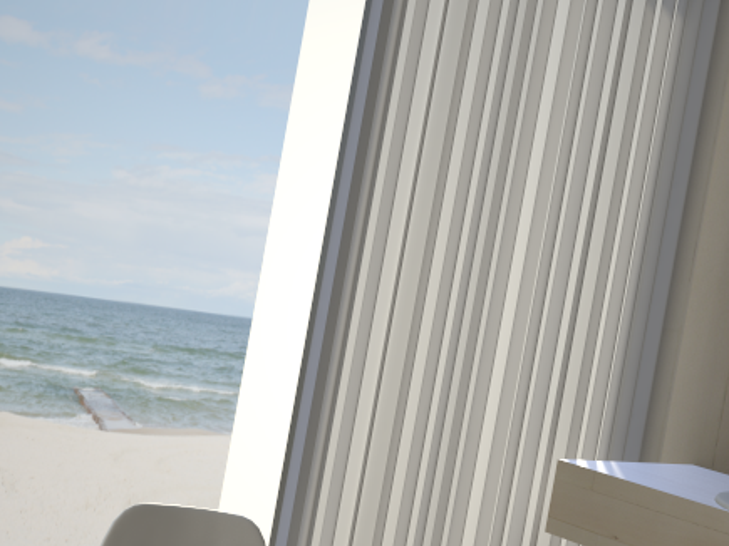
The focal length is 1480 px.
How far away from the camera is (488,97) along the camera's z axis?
10.9ft

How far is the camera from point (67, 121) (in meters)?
13.2

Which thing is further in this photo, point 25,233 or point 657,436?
point 25,233

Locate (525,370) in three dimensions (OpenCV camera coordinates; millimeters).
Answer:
(382, 232, 3505)

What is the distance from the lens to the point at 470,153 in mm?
3288

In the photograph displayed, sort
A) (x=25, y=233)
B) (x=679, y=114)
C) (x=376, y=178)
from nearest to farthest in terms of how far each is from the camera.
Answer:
1. (x=376, y=178)
2. (x=679, y=114)
3. (x=25, y=233)

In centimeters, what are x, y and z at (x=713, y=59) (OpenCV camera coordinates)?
(91, -56, 383)

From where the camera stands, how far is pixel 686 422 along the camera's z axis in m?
3.89

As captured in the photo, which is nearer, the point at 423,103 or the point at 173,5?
the point at 423,103

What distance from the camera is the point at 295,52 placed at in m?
13.9

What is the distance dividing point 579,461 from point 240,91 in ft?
34.5

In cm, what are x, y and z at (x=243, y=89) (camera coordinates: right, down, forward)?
(-111, -169, 1373)

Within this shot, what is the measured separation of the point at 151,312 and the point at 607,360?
33.7 ft

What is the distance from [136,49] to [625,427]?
10263mm

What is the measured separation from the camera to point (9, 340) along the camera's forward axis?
13.2 m

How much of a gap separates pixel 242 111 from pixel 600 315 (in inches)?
409

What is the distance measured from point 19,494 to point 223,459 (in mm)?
1856

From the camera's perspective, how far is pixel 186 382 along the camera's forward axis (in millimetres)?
13790

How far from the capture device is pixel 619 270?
3.68 meters

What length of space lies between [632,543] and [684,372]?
730 mm

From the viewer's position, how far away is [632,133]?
3.62 m

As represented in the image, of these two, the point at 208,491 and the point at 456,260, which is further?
the point at 208,491

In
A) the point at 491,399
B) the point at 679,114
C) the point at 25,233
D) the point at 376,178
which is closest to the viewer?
the point at 376,178
